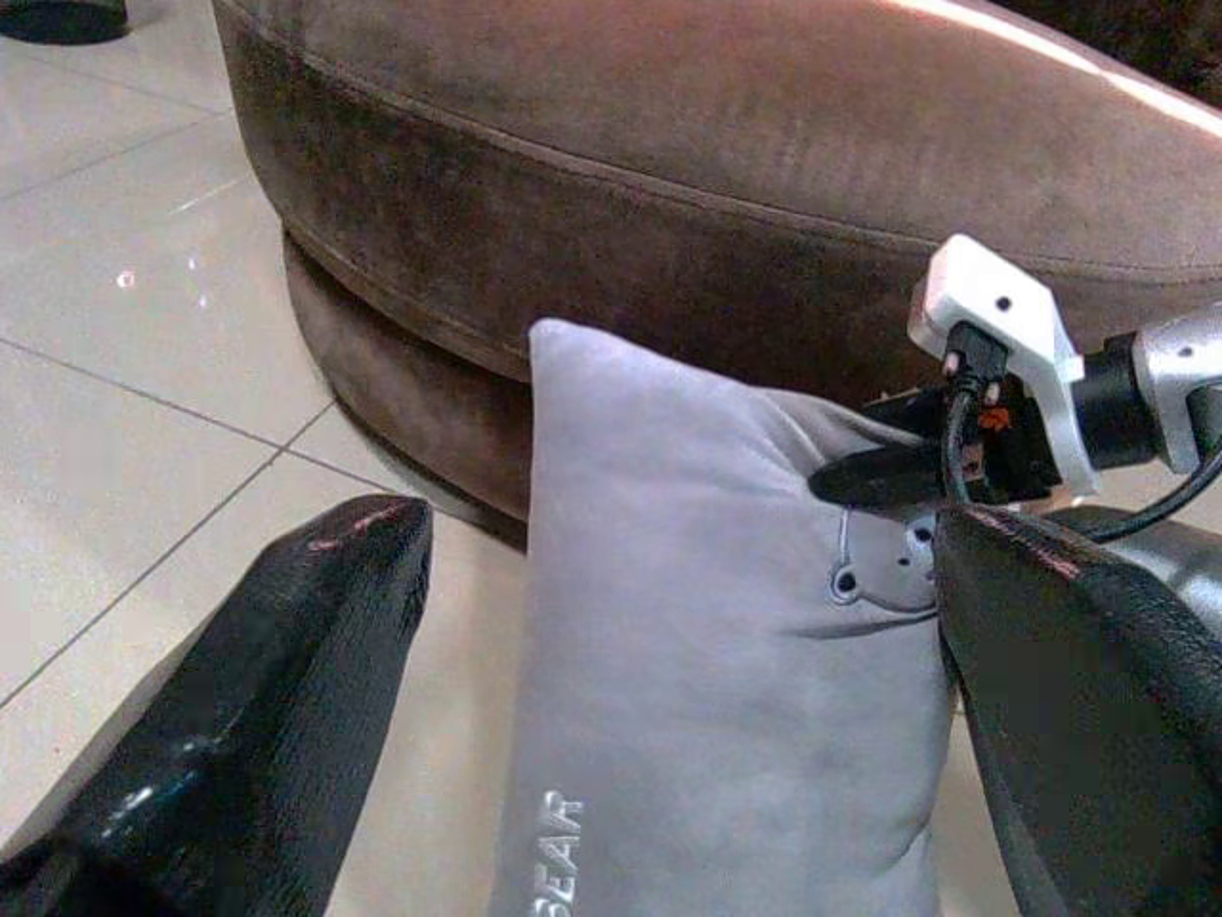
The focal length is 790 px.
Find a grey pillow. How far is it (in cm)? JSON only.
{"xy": [732, 726], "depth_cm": 31.2}
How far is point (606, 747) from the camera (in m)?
0.324
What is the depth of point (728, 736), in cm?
31.1
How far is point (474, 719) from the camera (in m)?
0.517
